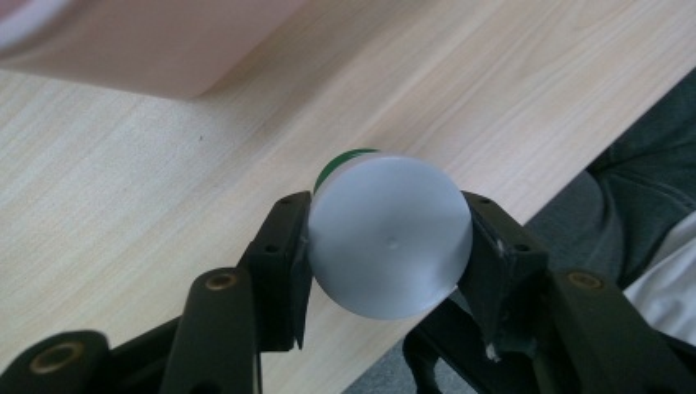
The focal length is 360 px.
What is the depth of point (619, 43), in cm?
20.7
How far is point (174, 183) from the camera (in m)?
0.178
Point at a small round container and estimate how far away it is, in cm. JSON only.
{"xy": [389, 215], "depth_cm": 8.4}
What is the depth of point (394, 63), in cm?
18.6
